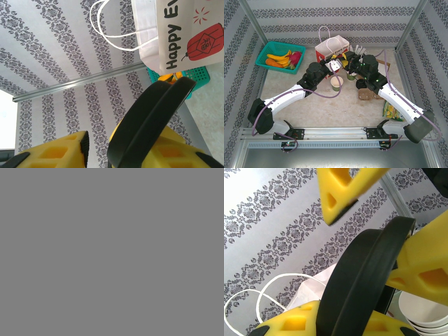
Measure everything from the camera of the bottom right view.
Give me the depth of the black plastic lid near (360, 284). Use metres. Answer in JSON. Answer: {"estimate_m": 0.053}
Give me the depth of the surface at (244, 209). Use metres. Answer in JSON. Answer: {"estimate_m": 0.442}
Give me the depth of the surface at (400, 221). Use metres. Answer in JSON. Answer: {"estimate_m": 0.065}
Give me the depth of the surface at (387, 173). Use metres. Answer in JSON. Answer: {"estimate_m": 0.669}
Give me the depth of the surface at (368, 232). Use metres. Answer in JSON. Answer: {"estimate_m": 0.081}
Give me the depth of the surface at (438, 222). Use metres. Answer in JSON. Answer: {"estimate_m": 0.070}
